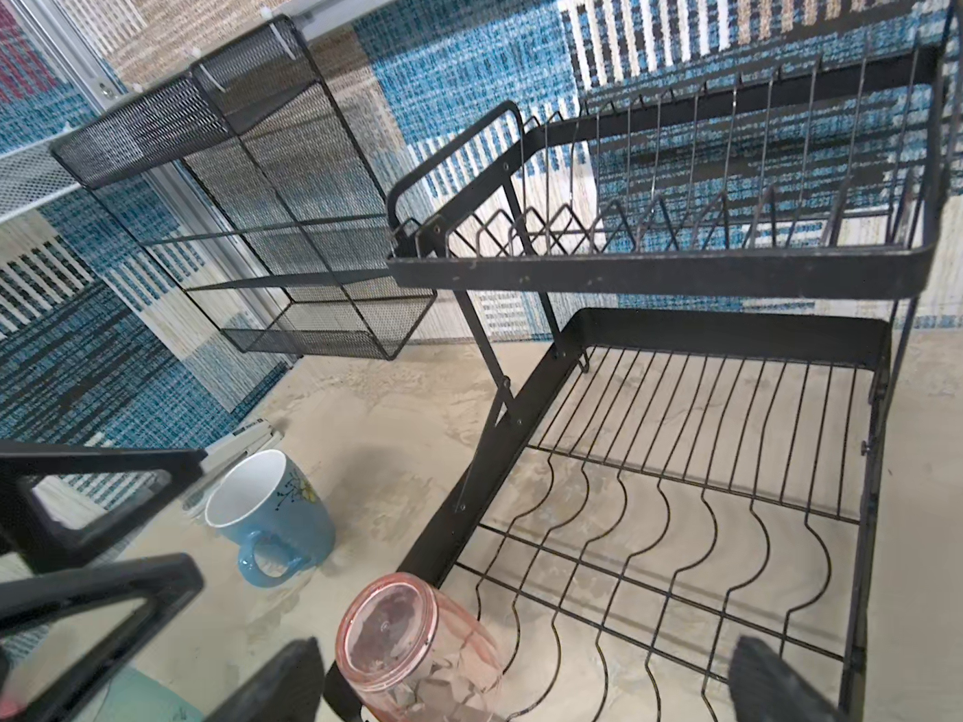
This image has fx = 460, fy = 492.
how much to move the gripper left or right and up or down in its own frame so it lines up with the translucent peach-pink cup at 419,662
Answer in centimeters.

Go 6.0 centimeters to the left and 14.8 centimeters down.

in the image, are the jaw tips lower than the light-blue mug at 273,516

Yes.

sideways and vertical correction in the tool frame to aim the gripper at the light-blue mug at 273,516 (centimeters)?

The in-plane displacement from the gripper axis to the light-blue mug at 273,516 amounts to 23.1 centimeters to the left and 18.3 centimeters down.

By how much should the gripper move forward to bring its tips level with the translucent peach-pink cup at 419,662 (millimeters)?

110 millimeters along the approach axis.

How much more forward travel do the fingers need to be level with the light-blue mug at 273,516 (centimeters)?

Roughly 27.1 centimeters ahead of the tips.

